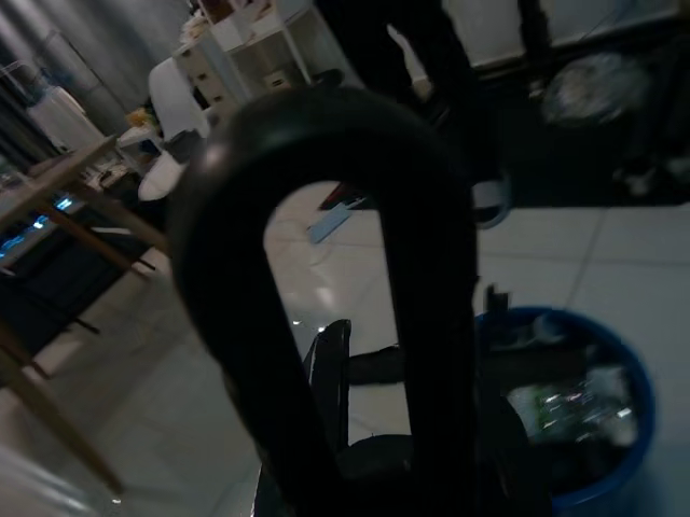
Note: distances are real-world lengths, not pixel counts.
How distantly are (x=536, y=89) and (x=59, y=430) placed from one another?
184.2cm

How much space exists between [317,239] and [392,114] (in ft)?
5.273

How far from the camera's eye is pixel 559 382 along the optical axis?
523 millimetres

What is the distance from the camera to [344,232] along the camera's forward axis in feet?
5.296

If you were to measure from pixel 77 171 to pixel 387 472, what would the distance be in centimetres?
125.8

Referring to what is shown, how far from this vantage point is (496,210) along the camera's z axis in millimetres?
1246

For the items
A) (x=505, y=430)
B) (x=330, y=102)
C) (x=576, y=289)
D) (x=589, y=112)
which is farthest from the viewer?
(x=589, y=112)

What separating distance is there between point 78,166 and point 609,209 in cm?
133.5

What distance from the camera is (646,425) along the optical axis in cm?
44.9

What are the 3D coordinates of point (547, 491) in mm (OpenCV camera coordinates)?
(37, 44, 79)

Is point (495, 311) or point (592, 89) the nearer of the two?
point (495, 311)

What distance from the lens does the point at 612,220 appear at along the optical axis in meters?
1.048

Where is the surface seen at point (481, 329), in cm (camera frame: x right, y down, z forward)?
(19.1, 10.9, 61.8)

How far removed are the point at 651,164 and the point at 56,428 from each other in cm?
156.4

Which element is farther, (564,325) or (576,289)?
(576,289)

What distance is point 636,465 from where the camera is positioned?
0.426 metres

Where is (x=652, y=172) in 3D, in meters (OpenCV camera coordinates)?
(0.706, -0.183, 1.004)

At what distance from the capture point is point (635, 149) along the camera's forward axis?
1000mm

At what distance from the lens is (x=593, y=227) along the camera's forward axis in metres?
1.061

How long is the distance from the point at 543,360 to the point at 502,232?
0.704m

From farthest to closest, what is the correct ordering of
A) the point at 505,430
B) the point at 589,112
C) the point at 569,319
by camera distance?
1. the point at 589,112
2. the point at 569,319
3. the point at 505,430

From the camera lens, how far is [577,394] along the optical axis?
19.88 inches

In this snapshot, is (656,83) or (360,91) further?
(656,83)
